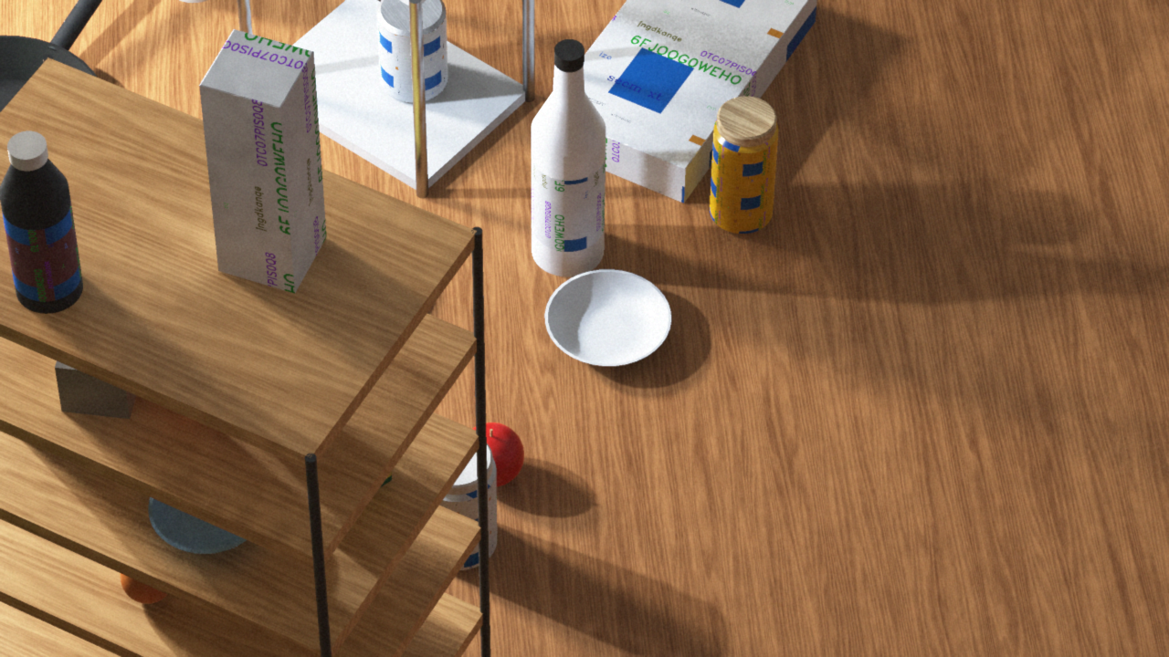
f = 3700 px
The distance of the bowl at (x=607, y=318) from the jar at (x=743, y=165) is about 0.2 m.
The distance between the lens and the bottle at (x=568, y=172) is 3.8 m.
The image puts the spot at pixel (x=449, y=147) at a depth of 4.0 m.
